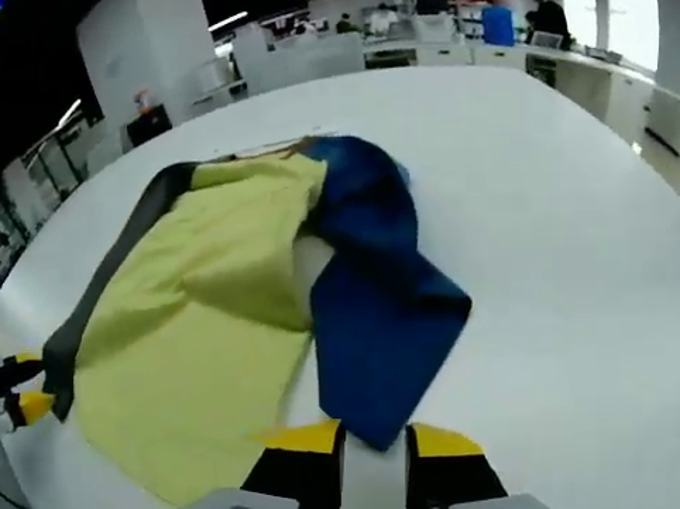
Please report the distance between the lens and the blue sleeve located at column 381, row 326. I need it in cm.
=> 15.2
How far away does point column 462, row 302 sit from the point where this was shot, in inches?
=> 5.8
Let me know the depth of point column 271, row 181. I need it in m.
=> 0.316
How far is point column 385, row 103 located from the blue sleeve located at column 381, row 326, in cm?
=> 44.7
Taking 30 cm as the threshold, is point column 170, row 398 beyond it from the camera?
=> Nope
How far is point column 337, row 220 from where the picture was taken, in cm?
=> 21.9
